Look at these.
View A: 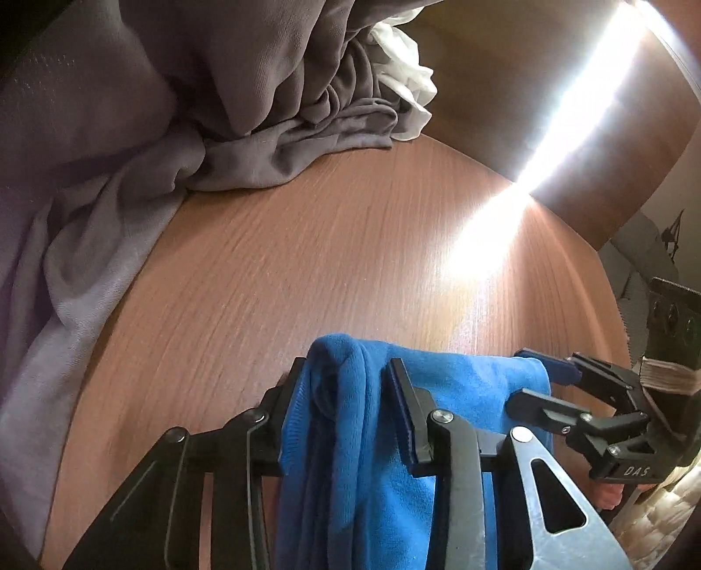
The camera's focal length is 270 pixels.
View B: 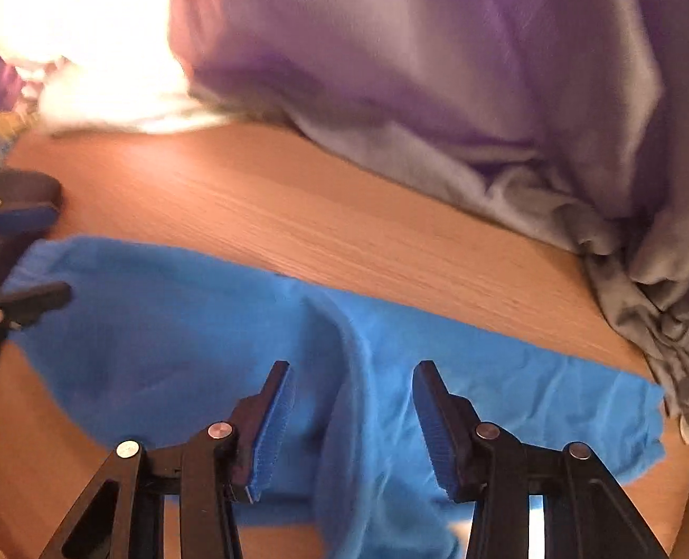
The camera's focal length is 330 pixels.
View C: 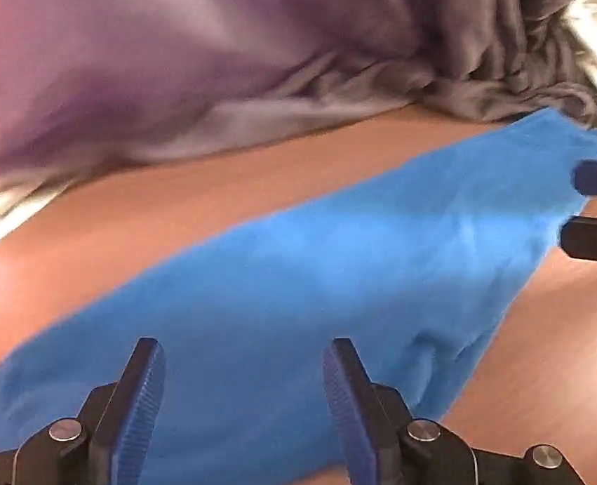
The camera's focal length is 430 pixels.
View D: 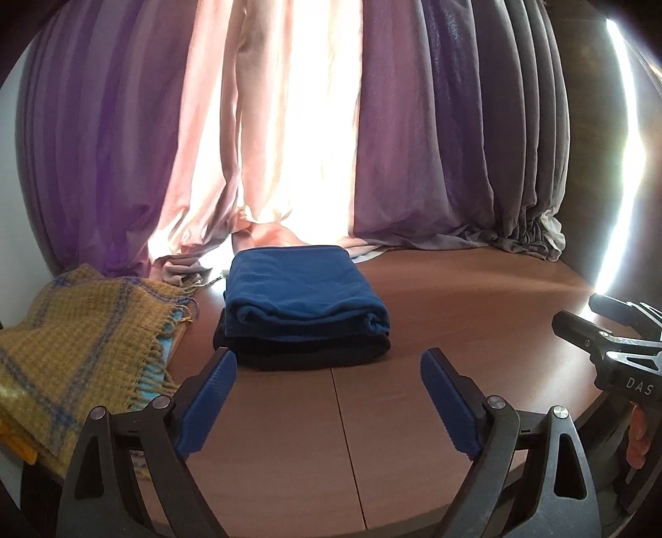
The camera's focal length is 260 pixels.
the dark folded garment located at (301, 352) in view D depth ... 36.4 cm
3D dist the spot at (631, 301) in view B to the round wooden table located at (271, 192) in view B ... 38.6 cm
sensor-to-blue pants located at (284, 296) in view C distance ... 30.2 cm
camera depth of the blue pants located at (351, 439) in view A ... 9.0 cm
